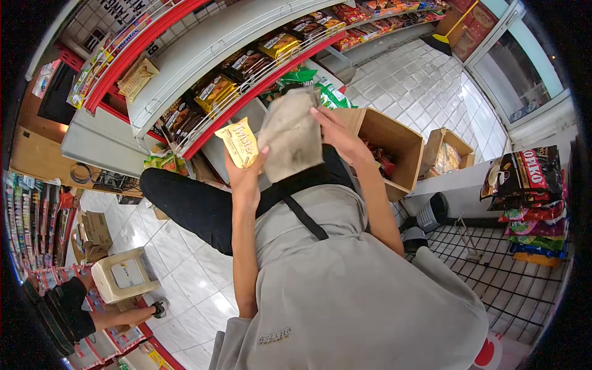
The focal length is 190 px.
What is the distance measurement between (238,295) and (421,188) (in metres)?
0.985

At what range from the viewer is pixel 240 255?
0.405 m

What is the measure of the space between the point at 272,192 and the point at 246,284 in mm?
275

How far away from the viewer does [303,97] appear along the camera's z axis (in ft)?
1.249

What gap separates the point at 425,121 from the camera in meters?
1.215

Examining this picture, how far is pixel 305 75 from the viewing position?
77.2cm

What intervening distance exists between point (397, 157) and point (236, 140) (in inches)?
31.02

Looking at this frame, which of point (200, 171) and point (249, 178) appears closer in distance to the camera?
point (249, 178)

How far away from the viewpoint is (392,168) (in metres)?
0.908

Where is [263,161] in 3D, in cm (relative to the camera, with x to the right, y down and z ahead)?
(-6.6, -4.8, 40.3)

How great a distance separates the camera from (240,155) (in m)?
0.400

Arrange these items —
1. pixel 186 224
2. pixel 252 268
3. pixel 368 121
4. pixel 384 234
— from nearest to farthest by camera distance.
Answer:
pixel 384 234
pixel 252 268
pixel 186 224
pixel 368 121

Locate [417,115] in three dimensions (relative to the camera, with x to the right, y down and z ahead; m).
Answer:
(1.001, -0.550, 1.226)

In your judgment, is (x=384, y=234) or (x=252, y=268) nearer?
(x=384, y=234)

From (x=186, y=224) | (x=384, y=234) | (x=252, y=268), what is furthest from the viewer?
(x=186, y=224)

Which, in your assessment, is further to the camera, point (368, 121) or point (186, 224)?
point (368, 121)

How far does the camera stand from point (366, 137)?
91.8cm

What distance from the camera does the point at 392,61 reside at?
1318 mm

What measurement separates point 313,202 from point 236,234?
0.196 metres

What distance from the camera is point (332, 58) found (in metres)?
1.204

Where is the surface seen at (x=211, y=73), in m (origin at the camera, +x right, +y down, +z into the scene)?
(-0.311, -0.413, 0.574)

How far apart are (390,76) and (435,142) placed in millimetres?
845

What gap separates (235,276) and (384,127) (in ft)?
2.773
